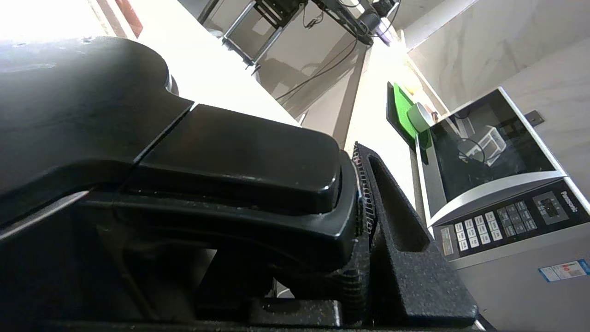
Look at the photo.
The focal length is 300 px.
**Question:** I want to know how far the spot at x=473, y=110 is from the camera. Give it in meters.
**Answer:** Roughly 0.79 m.

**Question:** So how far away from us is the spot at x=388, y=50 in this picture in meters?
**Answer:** 1.31 m from the camera.

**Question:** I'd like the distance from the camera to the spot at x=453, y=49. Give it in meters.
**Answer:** 1.30 m or so.

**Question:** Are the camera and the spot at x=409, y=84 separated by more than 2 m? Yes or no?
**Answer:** no

